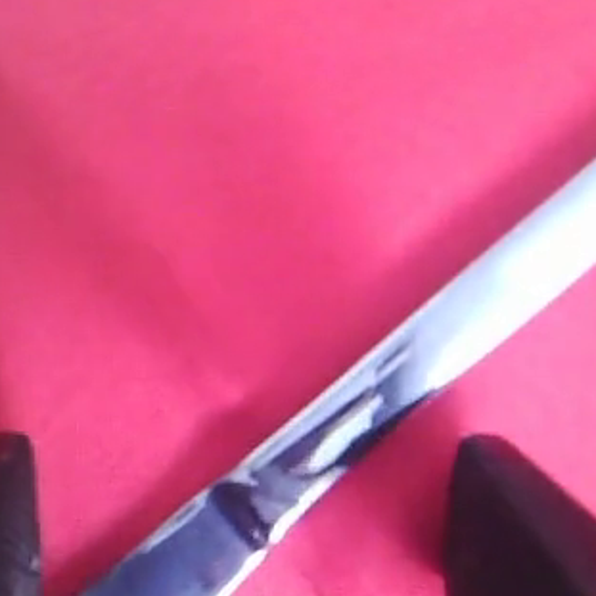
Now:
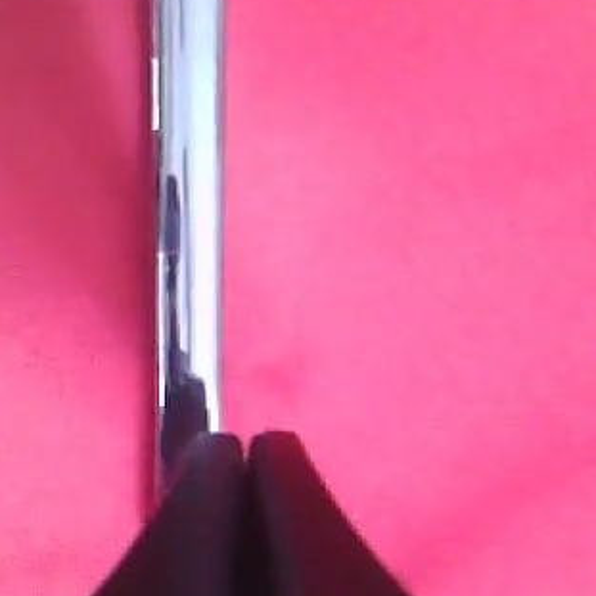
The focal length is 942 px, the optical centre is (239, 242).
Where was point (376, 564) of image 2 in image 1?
on the gripper
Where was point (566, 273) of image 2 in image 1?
out of view
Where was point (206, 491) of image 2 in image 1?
on the gripper
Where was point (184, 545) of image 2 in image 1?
on the gripper
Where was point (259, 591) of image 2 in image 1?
on the gripper
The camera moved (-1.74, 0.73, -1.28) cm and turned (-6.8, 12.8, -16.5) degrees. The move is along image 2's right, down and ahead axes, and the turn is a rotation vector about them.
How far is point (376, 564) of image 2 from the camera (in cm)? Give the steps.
Same point in image 1: it moves with the camera, so can't triangulate
Depth by eye ~ 8.6 cm
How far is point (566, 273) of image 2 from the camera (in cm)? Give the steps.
Same point in image 1: out of view, so can't triangulate
Depth by eye ~ 14.8 cm
